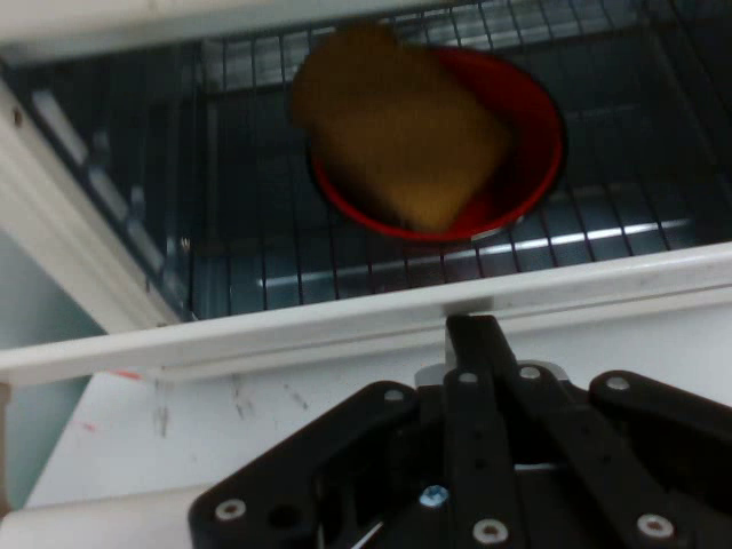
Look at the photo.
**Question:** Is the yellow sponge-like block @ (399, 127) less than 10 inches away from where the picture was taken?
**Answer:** no

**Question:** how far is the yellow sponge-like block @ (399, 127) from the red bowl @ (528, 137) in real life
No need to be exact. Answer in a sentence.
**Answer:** My estimate is 3 inches.

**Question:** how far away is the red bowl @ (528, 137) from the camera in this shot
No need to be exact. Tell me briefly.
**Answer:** Depth: 16 inches.

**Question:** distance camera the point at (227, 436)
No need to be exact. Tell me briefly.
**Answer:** Estimated at 18 inches.

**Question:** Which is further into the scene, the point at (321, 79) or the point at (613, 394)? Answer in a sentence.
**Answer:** That would be the point at (321, 79).

